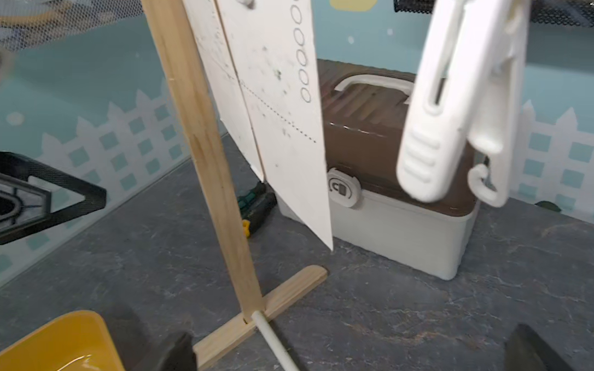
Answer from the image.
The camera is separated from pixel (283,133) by 192 millimetres.
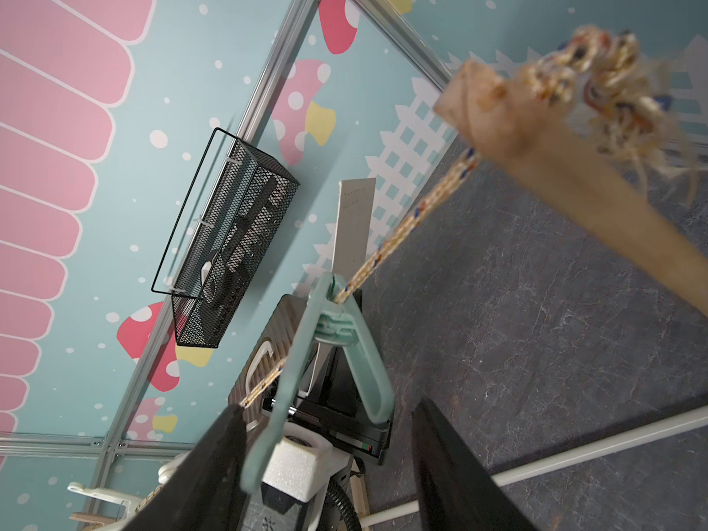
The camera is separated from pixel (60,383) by 671 millimetres.
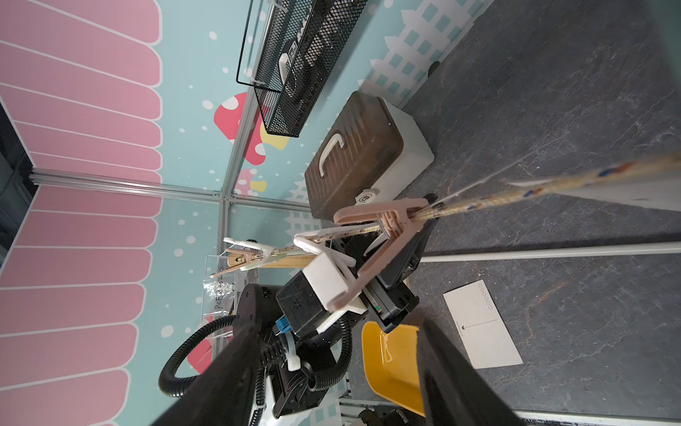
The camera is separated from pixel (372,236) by 221 millimetres.
